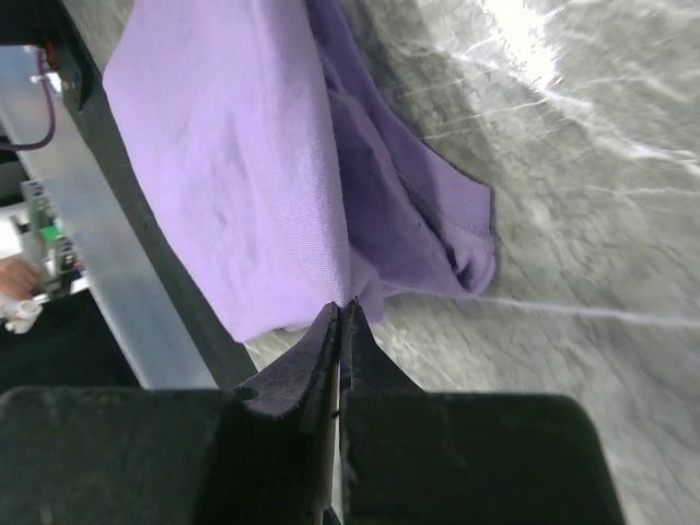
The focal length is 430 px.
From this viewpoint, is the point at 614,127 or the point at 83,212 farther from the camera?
the point at 83,212

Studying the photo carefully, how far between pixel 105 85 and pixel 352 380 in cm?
31.7

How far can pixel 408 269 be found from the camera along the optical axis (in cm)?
20.2

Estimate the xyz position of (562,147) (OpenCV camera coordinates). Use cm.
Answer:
(7.1, -3.9, 14.8)

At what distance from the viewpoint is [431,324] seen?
225 millimetres

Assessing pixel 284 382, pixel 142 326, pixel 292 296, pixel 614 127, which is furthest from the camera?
pixel 142 326

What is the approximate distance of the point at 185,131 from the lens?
0.246 metres

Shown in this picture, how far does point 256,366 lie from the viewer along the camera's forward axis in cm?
40.7

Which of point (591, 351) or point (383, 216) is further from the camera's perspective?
point (383, 216)

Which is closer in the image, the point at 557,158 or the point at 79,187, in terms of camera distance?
the point at 557,158

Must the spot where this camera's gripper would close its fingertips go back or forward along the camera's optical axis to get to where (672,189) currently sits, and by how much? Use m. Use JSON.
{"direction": "back", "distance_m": 0.018}

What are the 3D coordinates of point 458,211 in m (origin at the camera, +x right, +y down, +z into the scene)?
(0.042, -0.020, 0.179)

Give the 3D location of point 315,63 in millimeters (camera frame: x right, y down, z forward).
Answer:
(-16, -74, 161)

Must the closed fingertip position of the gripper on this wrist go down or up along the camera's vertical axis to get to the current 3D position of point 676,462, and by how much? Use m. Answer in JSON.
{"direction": "down", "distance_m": 0.058}

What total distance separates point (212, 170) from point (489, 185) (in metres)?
0.148

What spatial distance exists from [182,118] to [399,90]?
0.443 feet

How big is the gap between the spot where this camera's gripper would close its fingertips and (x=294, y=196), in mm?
49

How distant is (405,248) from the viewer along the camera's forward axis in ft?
0.653

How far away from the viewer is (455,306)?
0.209 m

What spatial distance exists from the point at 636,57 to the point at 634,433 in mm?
138

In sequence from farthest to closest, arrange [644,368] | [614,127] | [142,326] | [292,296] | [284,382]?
[142,326], [292,296], [644,368], [614,127], [284,382]

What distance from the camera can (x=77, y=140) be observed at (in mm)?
534

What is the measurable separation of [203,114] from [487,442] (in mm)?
238

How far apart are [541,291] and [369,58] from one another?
0.125 metres

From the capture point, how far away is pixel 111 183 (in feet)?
1.640

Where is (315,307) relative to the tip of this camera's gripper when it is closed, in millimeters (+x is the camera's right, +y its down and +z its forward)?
(-18, 7, 81)

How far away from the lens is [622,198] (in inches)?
5.56
